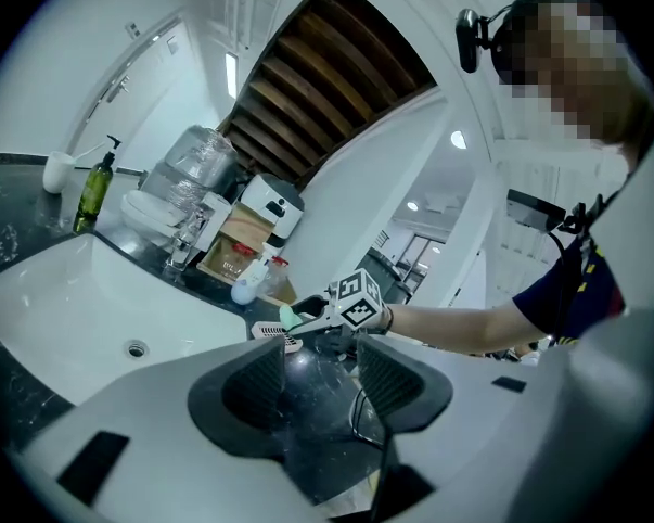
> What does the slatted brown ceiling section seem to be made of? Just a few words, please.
Dark brown wood
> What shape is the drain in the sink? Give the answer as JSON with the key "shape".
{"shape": "round"}
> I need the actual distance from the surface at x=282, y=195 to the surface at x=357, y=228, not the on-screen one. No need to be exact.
approx. 28 in
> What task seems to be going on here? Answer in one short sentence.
A person seems to be using a hand-held gripper to move a pale green item at a slotted white dish by the sink.
